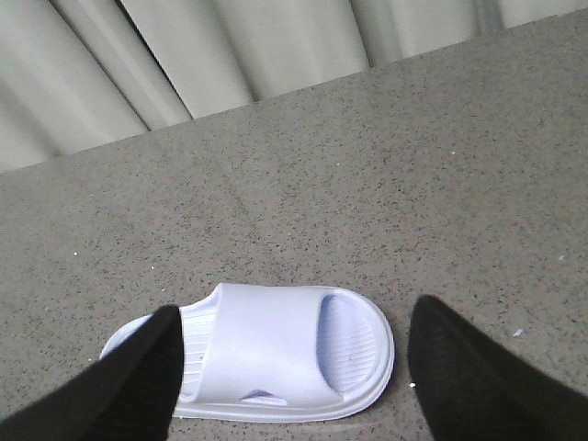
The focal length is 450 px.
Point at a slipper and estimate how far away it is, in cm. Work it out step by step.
Pixel: (300, 354)
Endpoints: (282, 422), (287, 288)
Size in pixels = √((287 − 282)² + (422 − 288)²) = 134 px
Real size ≈ 9.2 cm
Depth = focal length × real size / size in pixels = 450 × 9.2 / 134 = 30.9 cm
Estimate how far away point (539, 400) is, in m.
0.069
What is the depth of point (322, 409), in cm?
29.6
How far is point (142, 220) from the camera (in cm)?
53.5
